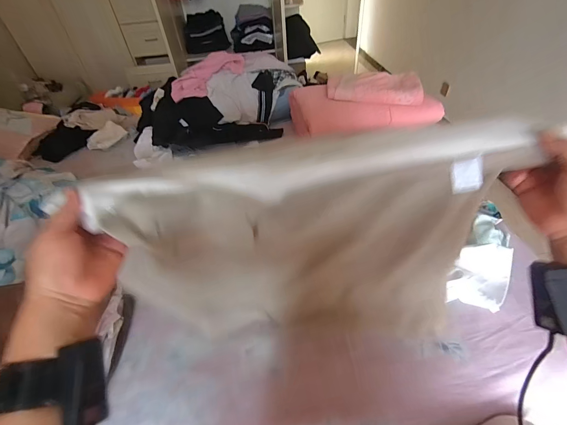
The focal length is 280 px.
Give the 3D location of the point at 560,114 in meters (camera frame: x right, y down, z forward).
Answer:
(1.365, -0.481, 1.397)

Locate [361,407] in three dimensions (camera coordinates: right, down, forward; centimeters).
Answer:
(16.4, 41.0, 59.5)

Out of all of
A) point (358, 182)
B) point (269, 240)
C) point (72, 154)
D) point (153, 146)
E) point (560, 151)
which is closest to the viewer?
point (560, 151)

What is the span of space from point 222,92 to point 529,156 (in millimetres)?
1308

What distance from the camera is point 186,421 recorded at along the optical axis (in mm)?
600

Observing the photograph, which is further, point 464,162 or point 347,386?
point 347,386

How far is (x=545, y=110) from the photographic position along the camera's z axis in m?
1.441

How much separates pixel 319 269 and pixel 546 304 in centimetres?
35.5

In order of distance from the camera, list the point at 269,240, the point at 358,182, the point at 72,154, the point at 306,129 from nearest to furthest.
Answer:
the point at 358,182
the point at 269,240
the point at 306,129
the point at 72,154

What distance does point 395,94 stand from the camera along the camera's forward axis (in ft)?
3.747

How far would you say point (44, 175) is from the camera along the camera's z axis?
108.5 centimetres

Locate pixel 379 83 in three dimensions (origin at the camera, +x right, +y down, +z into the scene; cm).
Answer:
(40.6, -54.7, 120.5)

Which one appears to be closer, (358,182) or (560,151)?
(560,151)

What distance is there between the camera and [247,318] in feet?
2.172

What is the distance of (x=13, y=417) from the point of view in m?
0.230

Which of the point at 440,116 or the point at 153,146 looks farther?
the point at 153,146

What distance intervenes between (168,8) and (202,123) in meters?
1.569

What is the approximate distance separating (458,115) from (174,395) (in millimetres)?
2100

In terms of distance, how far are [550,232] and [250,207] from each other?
14.20 inches

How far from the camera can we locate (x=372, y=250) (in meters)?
0.534

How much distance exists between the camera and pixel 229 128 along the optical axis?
4.444 feet

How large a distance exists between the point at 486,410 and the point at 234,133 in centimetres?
128.7

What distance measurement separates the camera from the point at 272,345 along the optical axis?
0.639 metres
